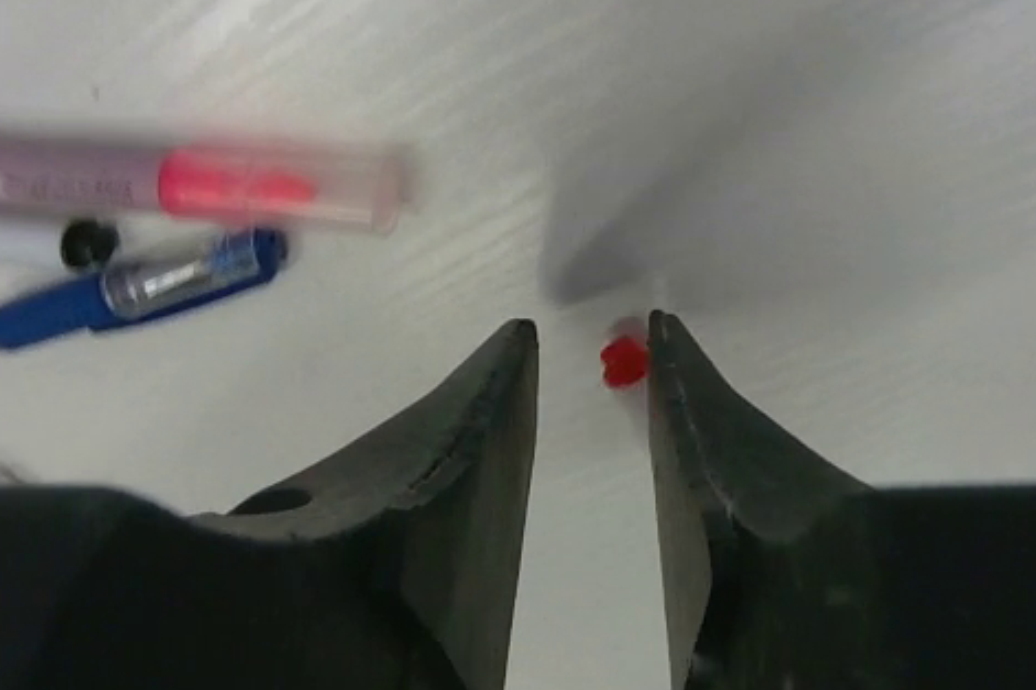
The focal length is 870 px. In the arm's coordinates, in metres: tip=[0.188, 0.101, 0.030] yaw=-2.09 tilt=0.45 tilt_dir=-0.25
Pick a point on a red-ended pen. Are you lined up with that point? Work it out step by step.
Red-ended pen: at (245, 185)
Spot straight below the gripper: (600, 307)
Gap right in the image ≈ -0.059 m
Gap up in the image ≈ 0.026 m
Image right, in the arm's axes = (cos(yaw), sin(yaw)) = (cos(-2.09), sin(-2.09)) = (-0.496, -0.868)
Image up, in the arm's axes = (-sin(yaw), cos(yaw)) = (0.868, -0.496)
Move = gap right × image right + gap up × image up = -0.059 × (-0.496, -0.868) + 0.026 × (0.868, -0.496) = (0.052, 0.038) m
New position = tip + move = (0.188, 0.101) + (0.052, 0.038) = (0.240, 0.139) m
Distance to move = √(0.052² + 0.038²) = 0.064 m
Lined up (within 0.02 m)? 0.064 ≥ 0.02, so no
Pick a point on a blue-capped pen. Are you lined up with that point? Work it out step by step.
Blue-capped pen: at (141, 291)
Spot straight below the gripper: (600, 307)
Gap right in the image ≈ -0.083 m
Gap up in the image ≈ 0.004 m
Image right, in the arm's axes = (cos(yaw), sin(yaw)) = (cos(-2.09), sin(-2.09)) = (-0.496, -0.868)
Image up, in the arm's axes = (-sin(yaw), cos(yaw)) = (0.868, -0.496)
Move = gap right × image right + gap up × image up = -0.083 × (-0.496, -0.868) + 0.004 × (0.868, -0.496) = (0.045, 0.070) m
New position = tip + move = (0.188, 0.101) + (0.045, 0.070) = (0.233, 0.171) m
Distance to move = √(0.045² + 0.070²) = 0.083 m
Lined up (within 0.02 m)? 0.083 ≥ 0.02, so no
